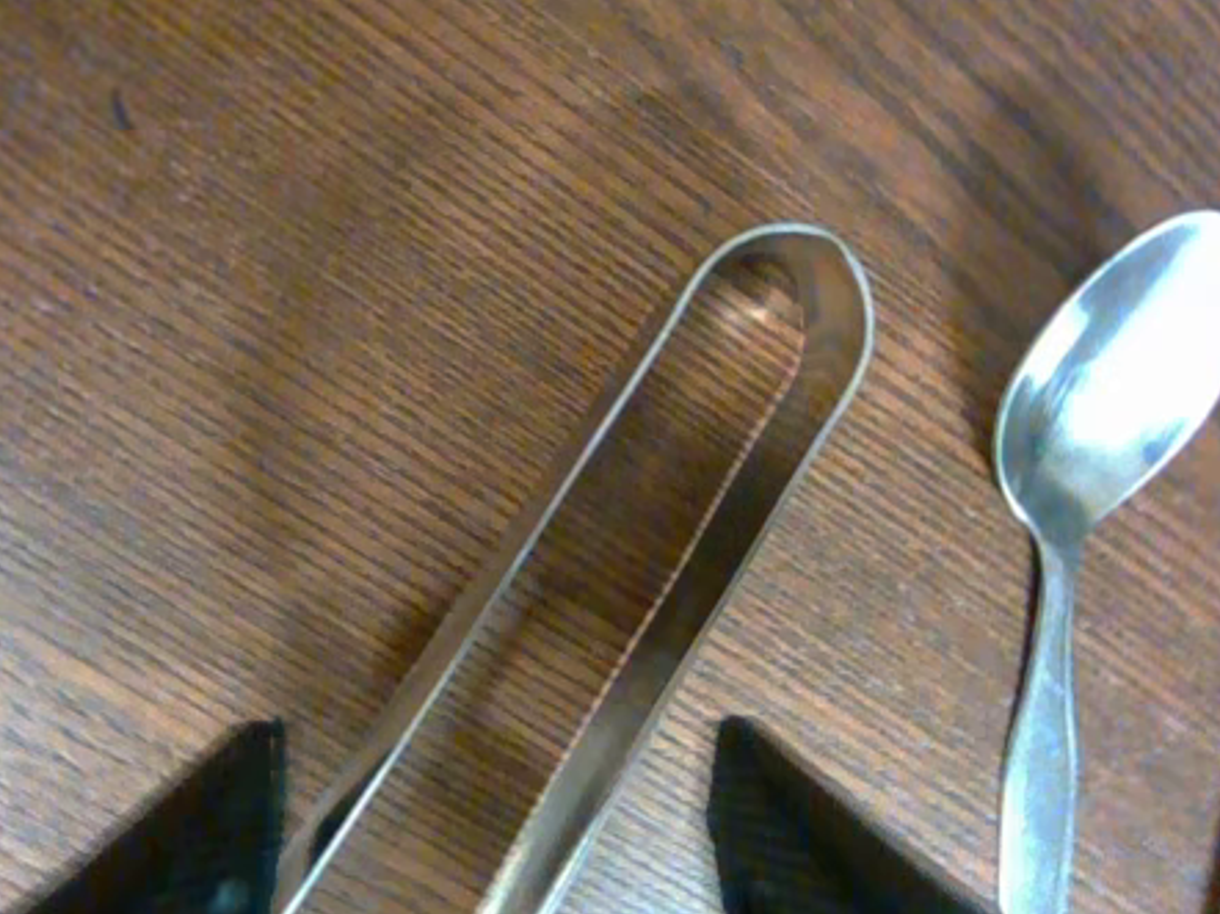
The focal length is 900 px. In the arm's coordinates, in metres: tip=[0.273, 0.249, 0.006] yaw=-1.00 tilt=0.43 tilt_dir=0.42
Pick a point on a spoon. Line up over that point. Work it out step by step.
Spoon: at (1122, 376)
Going straight down, the gripper lands at: (484, 711)
Gap right in the picture ≈ 0.076 m
Gap up in the picture ≈ 0.044 m
Picture right, in the arm's axes = (cos(yaw), sin(yaw)) = (cos(-1.00), sin(-1.00)) = (0.540, -0.841)
Picture up, in the arm's axes = (-sin(yaw), cos(yaw)) = (0.841, 0.540)
Move = gap right * picture right + gap up * picture up = 0.076 * (0.540, -0.841) + 0.044 * (0.841, 0.540) = (0.078, -0.040) m
Target = tip + move = (0.273, 0.249) + (0.078, -0.040) = (0.351, 0.209) m
Distance to move = sqrt(0.078^2 + (-0.040)^2) = 0.088 m
Lined up before moving (within 0.02 m)? 0.088 >= 0.02, so no
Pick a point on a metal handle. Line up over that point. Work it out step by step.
Metal handle: at (1041, 738)
Going straight down, the gripper lands at: (484, 711)
Gap right in the picture ≈ 0.076 m
Gap up in the picture ≈ -0.005 m
Picture right, in the arm's axes = (cos(yaw), sin(yaw)) = (cos(-1.00), sin(-1.00)) = (0.540, -0.841)
Picture up, in the arm's axes = (-sin(yaw), cos(yaw)) = (0.841, 0.540)
Move = gap right * picture right + gap up * picture up = 0.076 * (0.540, -0.841) + (-0.005) * (0.841, 0.540) = (0.037, -0.067) m
Target = tip + move = (0.273, 0.249) + (0.037, -0.067) = (0.310, 0.182) m
Distance to move = sqrt(0.037^2 + (-0.067)^2) = 0.077 m
Lined up before moving (within 0.02 m)? 0.077 >= 0.02, so no
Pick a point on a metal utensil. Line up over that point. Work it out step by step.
Metal utensil: at (826, 285)
Going straight down, the gripper lands at: (484, 711)
Gap right in the picture ≈ 0.044 m
Gap up in the picture ≈ 0.055 m
Picture right, in the arm's axes = (cos(yaw), sin(yaw)) = (cos(-1.00), sin(-1.00)) = (0.540, -0.841)
Picture up, in the arm's axes = (-sin(yaw), cos(yaw)) = (0.841, 0.540)
Move = gap right * picture right + gap up * picture up = 0.044 * (0.540, -0.841) + 0.055 * (0.841, 0.540) = (0.070, -0.007) m
Target = tip + move = (0.273, 0.249) + (0.070, -0.007) = (0.343, 0.242) m
Distance to move = sqrt(0.070^2 + (-0.007)^2) = 0.070 m
Lined up before moving (within 0.02 m)? 0.070 >= 0.02, so no
